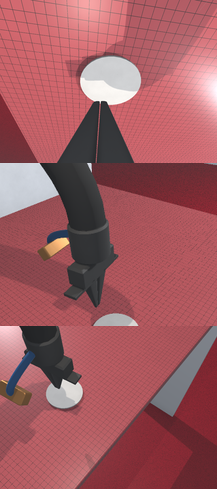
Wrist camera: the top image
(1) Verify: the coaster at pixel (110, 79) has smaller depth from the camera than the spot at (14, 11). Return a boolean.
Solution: false
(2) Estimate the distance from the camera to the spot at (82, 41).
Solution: 15.4 cm
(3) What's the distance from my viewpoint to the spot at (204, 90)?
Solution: 20.6 cm
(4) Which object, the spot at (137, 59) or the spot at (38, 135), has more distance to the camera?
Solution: the spot at (38, 135)
